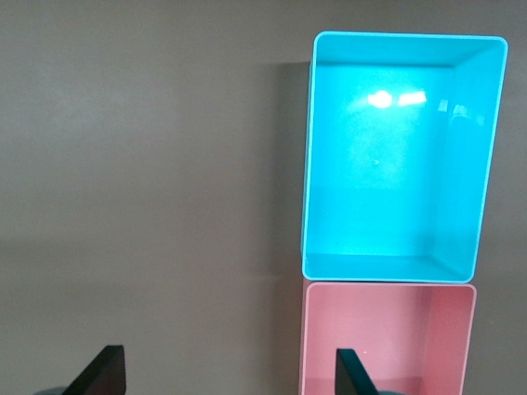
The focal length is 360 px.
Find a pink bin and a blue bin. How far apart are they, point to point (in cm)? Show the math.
Pink bin: at (408, 330), depth ≈ 61.6 cm
Blue bin: at (404, 104), depth ≈ 55.0 cm
Gap in the image plane ≈ 36.9 cm
Depth gap = 61.6 − 55.0 = 6.6 cm
Straight-line distance = √(gap in the image plane² + depth gap²) = √(36.9² + 6.6²) = 37.5 cm
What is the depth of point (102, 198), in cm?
57.6
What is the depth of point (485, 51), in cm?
46.8
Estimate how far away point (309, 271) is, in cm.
51.8
